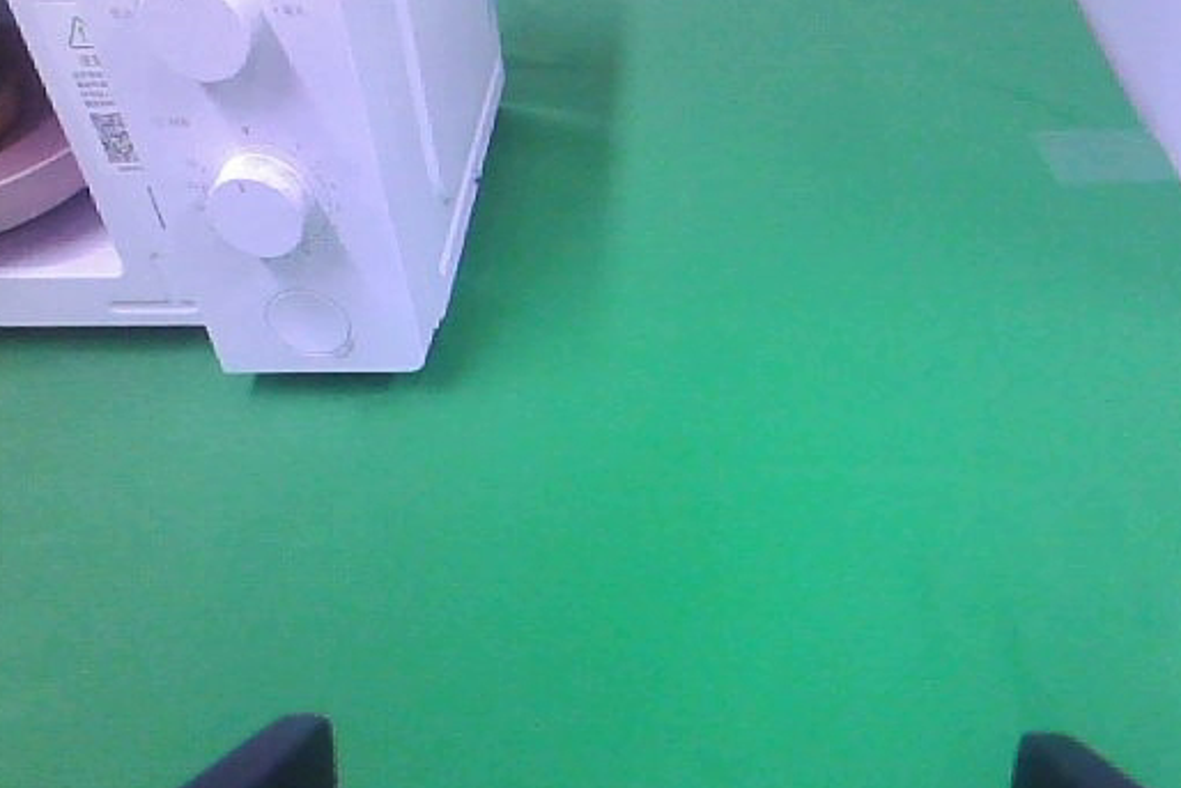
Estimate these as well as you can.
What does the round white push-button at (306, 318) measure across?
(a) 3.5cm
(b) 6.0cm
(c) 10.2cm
(a) 3.5cm
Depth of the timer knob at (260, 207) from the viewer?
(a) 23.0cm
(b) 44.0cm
(b) 44.0cm
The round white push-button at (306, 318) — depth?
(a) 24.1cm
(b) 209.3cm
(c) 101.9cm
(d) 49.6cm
(d) 49.6cm
